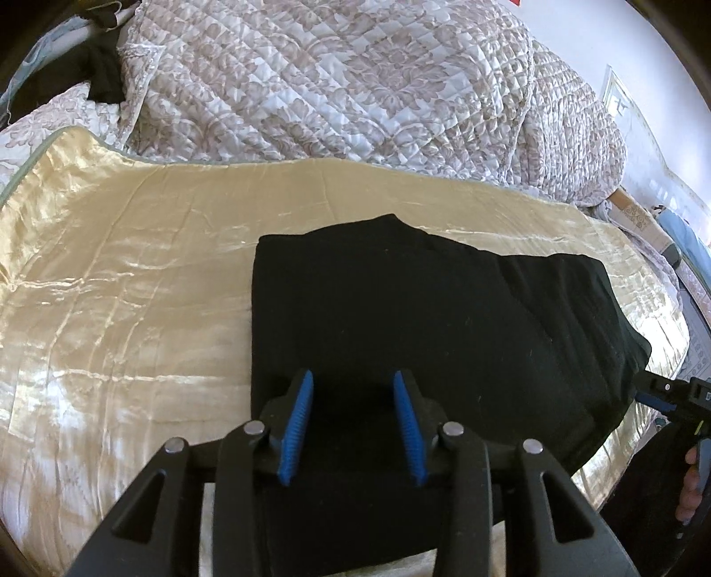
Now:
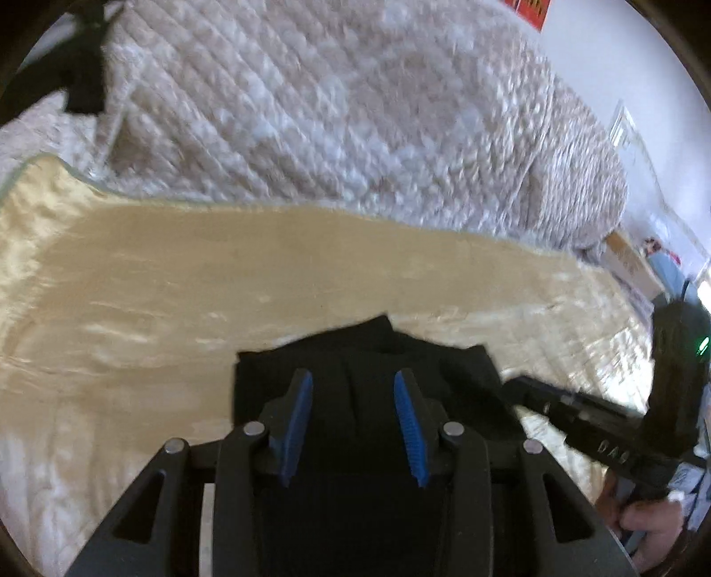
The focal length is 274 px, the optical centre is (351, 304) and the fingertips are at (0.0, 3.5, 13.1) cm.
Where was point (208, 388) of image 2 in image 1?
[228, 277]
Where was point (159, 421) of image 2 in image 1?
[176, 309]
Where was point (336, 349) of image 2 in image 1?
[351, 247]
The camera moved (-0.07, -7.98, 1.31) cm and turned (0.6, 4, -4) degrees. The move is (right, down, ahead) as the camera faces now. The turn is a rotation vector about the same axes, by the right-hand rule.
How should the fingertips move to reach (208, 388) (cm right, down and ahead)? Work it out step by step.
In image 1: (228, 277)
Lens distortion: too large to triangulate
Depth by eye: about 15.2 cm
Right of the camera: about -9.1 cm
Down from the camera: about 5.3 cm
Offset = (right, down, depth) - fingertips = (-9.1, 5.3, 15.2) - (0.0, 3.5, 13.1) = (-9.1, 1.8, 2.1) cm
If I closed now, would that point be between the fingertips? no
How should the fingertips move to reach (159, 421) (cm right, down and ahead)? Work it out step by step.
In image 1: (176, 309)
Lens distortion: too large to triangulate
Depth by eye: about 12.5 cm
Right of the camera: about -11.6 cm
Down from the camera: about 7.1 cm
Offset = (right, down, depth) - fingertips = (-11.6, 7.1, 12.5) - (0.0, 3.5, 13.1) = (-11.6, 3.6, -0.6) cm
If I closed now, would that point be between the fingertips? no
